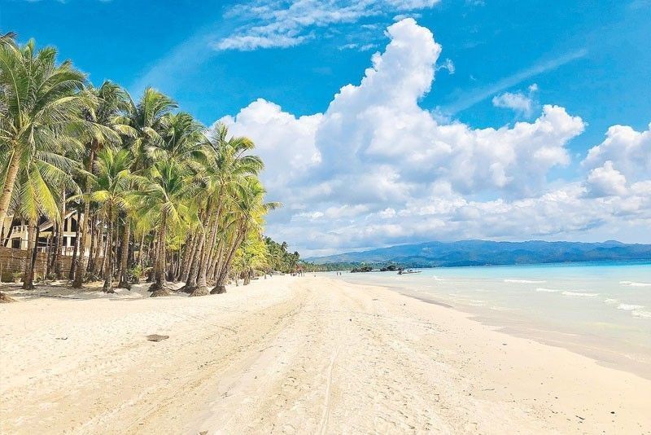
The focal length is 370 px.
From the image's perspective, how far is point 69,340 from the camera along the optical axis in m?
8.08

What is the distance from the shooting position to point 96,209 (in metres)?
26.8

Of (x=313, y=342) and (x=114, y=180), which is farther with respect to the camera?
(x=114, y=180)

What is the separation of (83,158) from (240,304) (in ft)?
64.6

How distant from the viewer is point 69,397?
527cm

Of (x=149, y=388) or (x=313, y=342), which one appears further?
(x=313, y=342)

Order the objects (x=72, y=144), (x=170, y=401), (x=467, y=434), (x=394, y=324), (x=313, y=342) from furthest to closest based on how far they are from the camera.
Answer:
(x=72, y=144) → (x=394, y=324) → (x=313, y=342) → (x=170, y=401) → (x=467, y=434)

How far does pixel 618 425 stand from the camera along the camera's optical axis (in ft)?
15.5

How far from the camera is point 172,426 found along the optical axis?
4.32 meters

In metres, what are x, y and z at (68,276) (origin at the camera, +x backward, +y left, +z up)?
(-27.02, 18.62, -4.28)

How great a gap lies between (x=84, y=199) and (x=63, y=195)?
4.42 ft

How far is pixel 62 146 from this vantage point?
18984mm

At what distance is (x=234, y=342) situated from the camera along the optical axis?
355 inches

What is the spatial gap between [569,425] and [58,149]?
879 inches

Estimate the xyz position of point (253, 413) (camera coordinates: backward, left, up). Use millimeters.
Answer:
(-4578, 885, -2405)

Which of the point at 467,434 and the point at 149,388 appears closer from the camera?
the point at 467,434

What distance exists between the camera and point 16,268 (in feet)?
79.7

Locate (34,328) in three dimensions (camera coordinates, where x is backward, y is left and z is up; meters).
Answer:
(-8.95, 6.99, -2.67)

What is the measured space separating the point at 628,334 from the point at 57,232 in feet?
98.3

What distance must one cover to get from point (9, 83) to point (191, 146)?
12465 millimetres

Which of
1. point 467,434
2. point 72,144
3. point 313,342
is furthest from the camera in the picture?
point 72,144

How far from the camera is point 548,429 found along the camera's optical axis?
14.6 feet

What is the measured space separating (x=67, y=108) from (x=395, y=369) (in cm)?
1663
